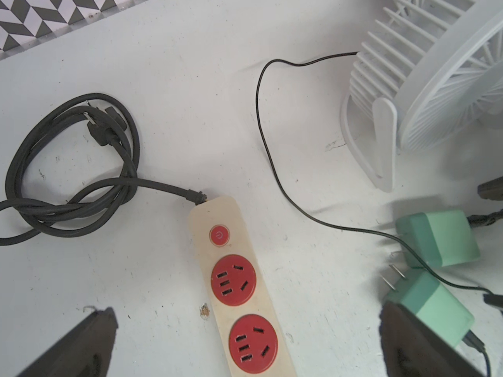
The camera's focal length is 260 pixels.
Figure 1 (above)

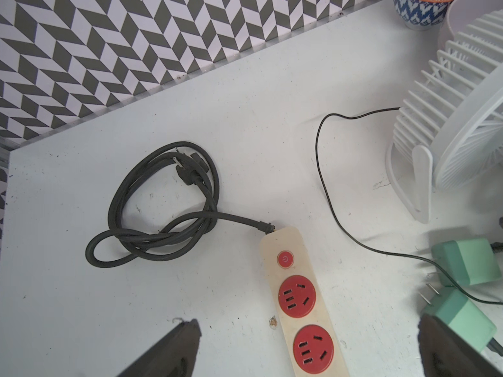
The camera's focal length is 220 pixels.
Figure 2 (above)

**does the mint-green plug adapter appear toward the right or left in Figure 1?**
right

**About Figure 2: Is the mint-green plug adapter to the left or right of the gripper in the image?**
right

